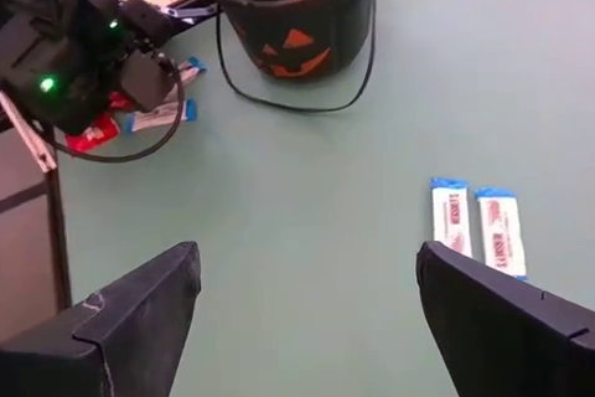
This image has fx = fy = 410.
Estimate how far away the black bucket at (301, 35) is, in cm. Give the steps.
Physical span ≈ 14.3 cm
Opposite edges: (233, 26), (368, 26)
Apparent span = 368 - 233 = 135 px
Distance = focal length × physical span / apparent span = 410 × 14.3 / 135 = 43.4 cm
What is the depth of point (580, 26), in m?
0.438
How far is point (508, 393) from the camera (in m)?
0.073
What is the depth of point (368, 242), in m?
0.382
